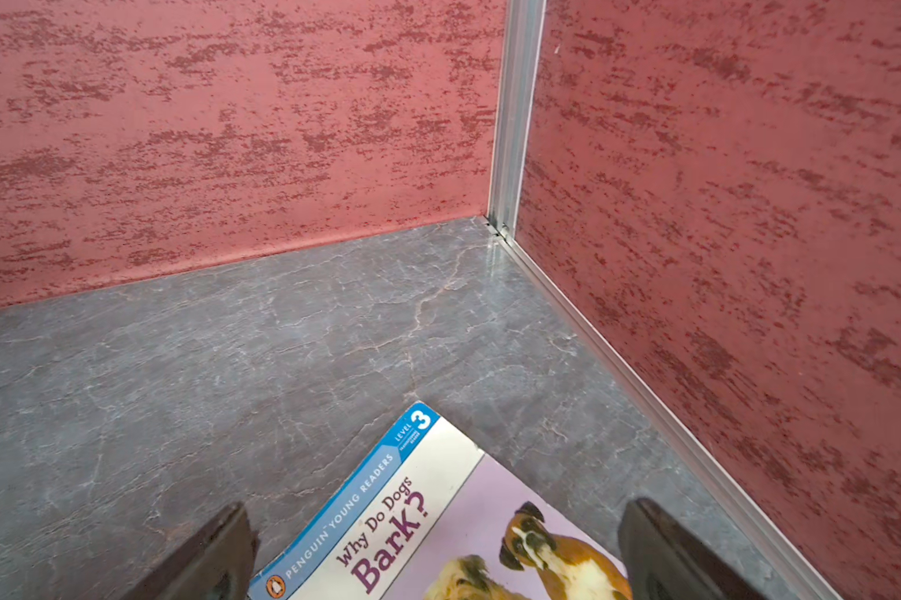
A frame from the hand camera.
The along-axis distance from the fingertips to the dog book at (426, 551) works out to three inches.
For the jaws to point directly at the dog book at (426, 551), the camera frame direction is down.
